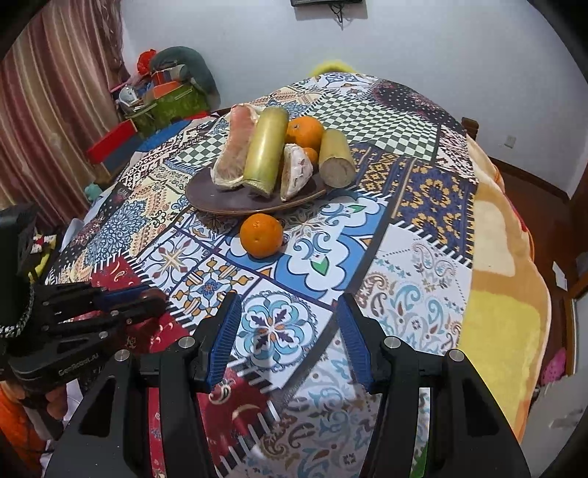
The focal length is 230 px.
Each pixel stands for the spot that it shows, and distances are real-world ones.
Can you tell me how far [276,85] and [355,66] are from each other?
0.55 meters

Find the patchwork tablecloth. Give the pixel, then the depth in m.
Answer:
[404,257], 0.169 m

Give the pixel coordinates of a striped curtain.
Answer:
(54, 110)

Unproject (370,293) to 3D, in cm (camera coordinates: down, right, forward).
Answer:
(3.6, 6.0, 15.4)

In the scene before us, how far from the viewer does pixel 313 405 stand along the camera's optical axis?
109 mm

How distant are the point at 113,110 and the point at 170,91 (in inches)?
22.83

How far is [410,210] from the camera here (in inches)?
7.93

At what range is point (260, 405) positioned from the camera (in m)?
0.11

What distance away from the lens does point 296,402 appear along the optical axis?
112 millimetres

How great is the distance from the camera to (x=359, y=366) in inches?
3.03

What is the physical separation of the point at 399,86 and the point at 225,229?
57.7cm

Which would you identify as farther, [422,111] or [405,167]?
[422,111]

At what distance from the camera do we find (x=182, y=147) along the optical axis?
0.40m

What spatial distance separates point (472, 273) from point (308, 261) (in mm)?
157

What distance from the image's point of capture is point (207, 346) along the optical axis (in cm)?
7.3

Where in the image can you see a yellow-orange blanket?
[503,294]

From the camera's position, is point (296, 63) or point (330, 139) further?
point (296, 63)

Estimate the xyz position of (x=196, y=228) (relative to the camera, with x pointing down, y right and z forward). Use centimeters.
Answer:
(-1.7, -10.0, 23.9)

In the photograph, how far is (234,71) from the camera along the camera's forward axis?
123.4cm

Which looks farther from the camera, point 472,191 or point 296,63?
point 296,63
